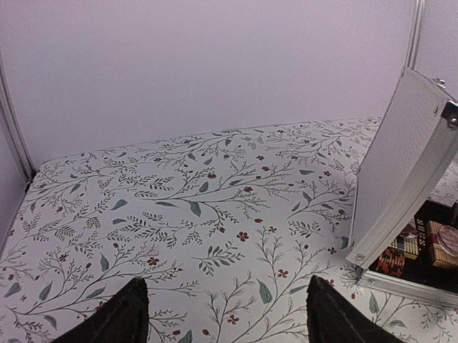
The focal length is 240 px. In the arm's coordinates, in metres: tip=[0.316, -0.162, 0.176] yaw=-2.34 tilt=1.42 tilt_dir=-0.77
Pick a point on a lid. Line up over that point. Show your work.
Lid: at (412, 150)
Where the gripper would land: below the image
Offset right in the image ≈ 0.183 m
Offset up in the image ≈ 0.123 m
Image right, in the arm's axes = (cos(yaw), sin(yaw)) = (cos(-2.34), sin(-2.34)) = (-0.696, -0.718)
Image up, in the arm's axes = (-sin(yaw), cos(yaw)) = (0.718, -0.696)
Move = offset right · image right + offset up · image up = 0.183 · (-0.696, -0.718) + 0.123 · (0.718, -0.696) = (-0.039, -0.217) m
Target = tip + move = (0.316, -0.162) + (-0.039, -0.217) = (0.277, -0.379) m
Distance to move = √((-0.039)² + (-0.217)²) = 0.220 m
Lined up to begin with (within 0.02 m)? 0.220 ≥ 0.02, so no
